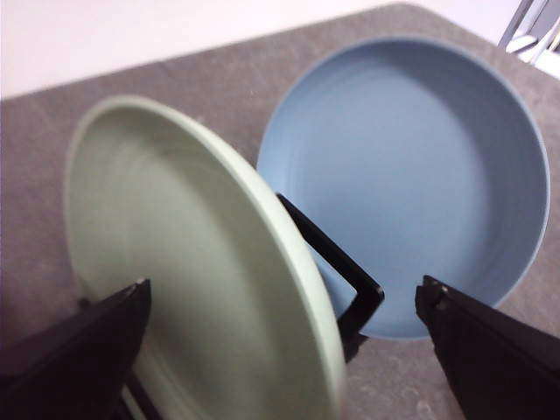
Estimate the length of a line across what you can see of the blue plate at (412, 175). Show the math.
True span ≈ 19.4 cm
Opposite edges: (336, 53), (497, 304)
Span in the image = √((497 − 336)² + (304 − 53)²) = 298 px
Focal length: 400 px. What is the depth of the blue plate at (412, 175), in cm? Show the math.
Depth = focal length × true span ÷ span in the image = 400 × 19.4 ÷ 298 = 26.0 cm
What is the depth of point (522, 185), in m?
0.224
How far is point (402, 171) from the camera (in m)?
0.281
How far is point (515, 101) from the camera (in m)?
0.219
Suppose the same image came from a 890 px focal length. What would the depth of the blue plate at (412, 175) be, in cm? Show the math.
Depth = focal length × true span ÷ span in the image = 890 × 19.4 ÷ 298 = 57.9 cm
